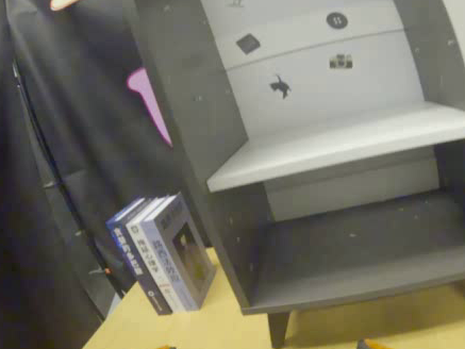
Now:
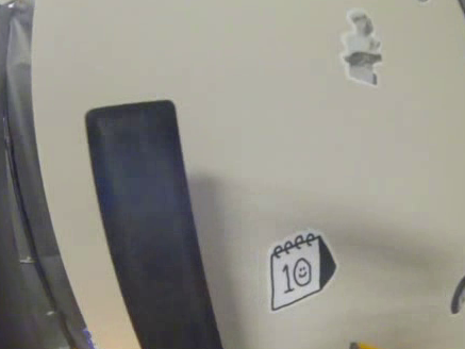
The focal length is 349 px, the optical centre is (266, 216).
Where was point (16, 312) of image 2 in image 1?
[45, 237]
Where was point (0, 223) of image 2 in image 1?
[21, 153]
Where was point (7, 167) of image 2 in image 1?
[22, 103]
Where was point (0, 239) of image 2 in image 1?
[22, 168]
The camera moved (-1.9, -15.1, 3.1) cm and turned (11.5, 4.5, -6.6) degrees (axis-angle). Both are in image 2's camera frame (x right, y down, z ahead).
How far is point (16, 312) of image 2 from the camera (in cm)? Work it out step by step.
Match in image 1: (45, 237)
Lens distortion: too large to triangulate
Depth by eye ~ 76.2 cm
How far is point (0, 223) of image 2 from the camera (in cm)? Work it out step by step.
Match in image 1: (21, 153)
Lens distortion: too large to triangulate
Depth by eye ~ 73.9 cm
